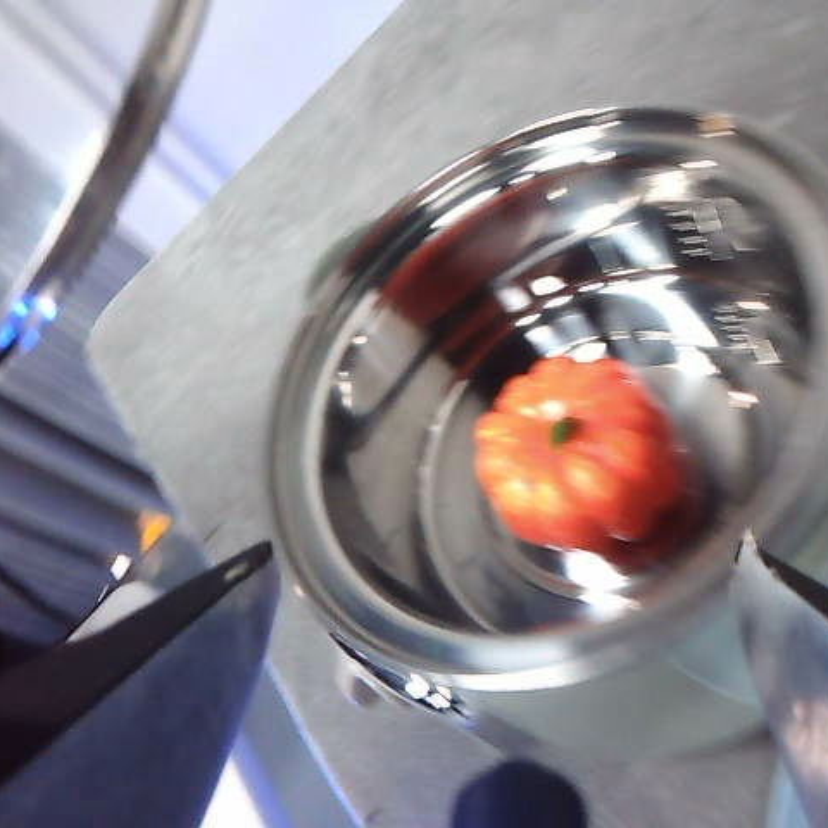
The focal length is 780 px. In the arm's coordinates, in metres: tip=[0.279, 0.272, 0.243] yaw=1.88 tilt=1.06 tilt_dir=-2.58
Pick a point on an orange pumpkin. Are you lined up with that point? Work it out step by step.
Orange pumpkin: at (580, 466)
Spot straight below the gripper: (738, 803)
Offset right in the picture ≈ -0.023 m
Offset up in the picture ≈ 0.096 m
Picture right, in the arm's axes = (cos(yaw), sin(yaw)) = (cos(1.88), sin(1.88)) = (-0.304, 0.953)
Picture up, in the arm's axes = (-sin(yaw), cos(yaw)) = (-0.953, -0.304)
Move = offset right × picture right + offset up × picture up = -0.023 × (-0.304, 0.953) + 0.096 × (-0.953, -0.304) = (-0.084, -0.051) m
Goal = tip + move = (0.279, 0.272) + (-0.084, -0.051) = (0.195, 0.221) m
Distance to move = √((-0.084)² + (-0.051)²) = 0.098 m
Lined up (within 0.02 m)? 0.098 ≥ 0.02, so no
